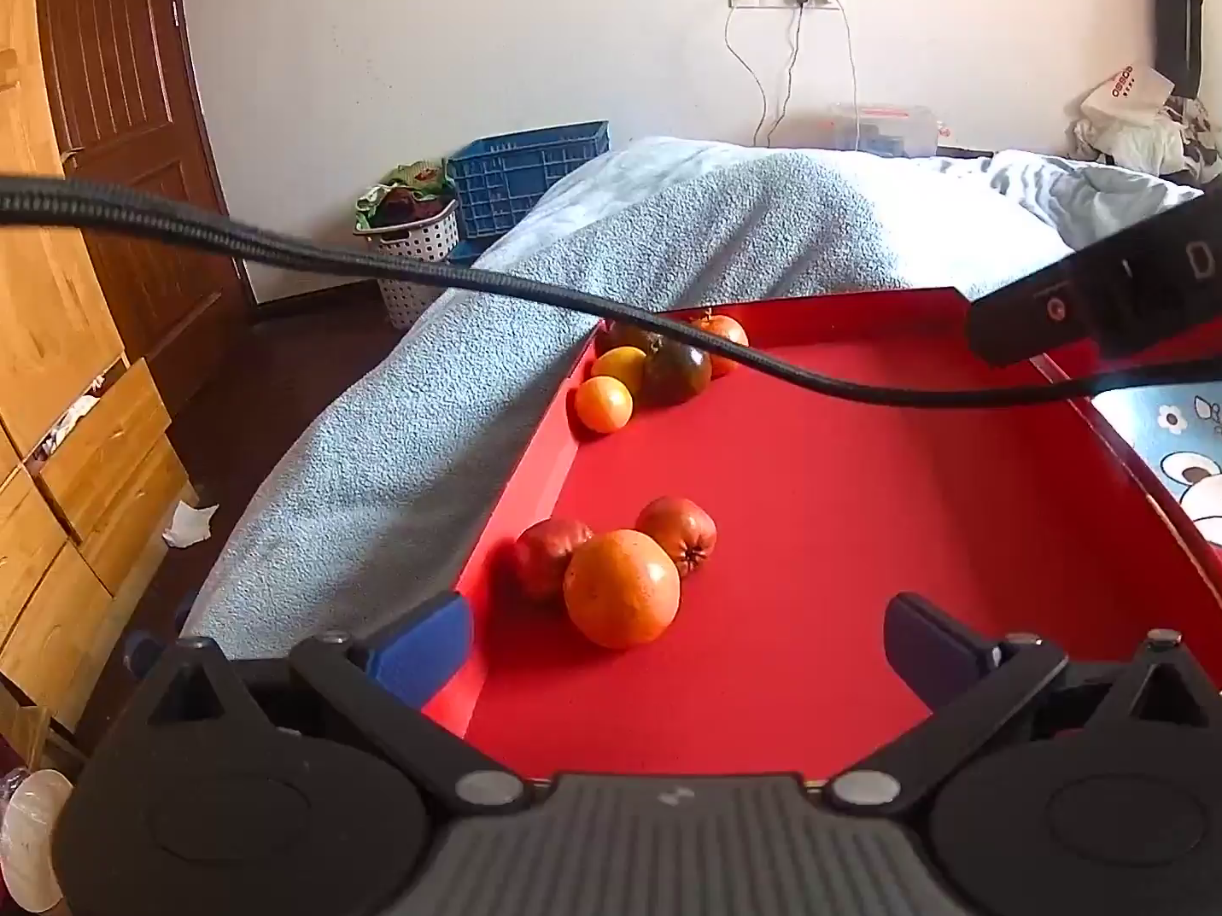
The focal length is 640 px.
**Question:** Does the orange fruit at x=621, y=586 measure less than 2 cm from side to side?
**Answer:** No.

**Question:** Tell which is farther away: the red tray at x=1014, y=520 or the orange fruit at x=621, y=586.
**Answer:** The red tray.

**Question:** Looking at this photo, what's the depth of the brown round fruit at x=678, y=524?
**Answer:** 24 cm.

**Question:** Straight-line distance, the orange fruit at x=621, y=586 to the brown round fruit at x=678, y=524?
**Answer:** 4 cm.

